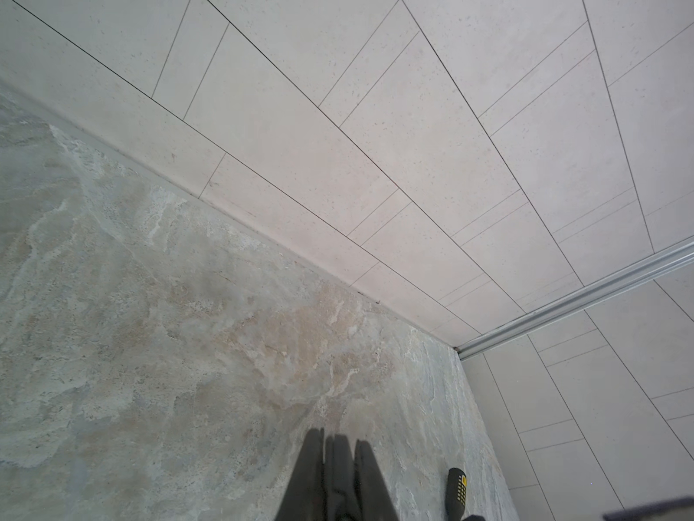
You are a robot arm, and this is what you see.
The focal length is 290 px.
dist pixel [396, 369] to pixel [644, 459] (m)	0.504
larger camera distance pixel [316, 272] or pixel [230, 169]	pixel [316, 272]
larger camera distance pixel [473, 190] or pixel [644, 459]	pixel [644, 459]
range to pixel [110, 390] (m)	0.221
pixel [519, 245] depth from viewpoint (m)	0.610
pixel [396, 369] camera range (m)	0.559
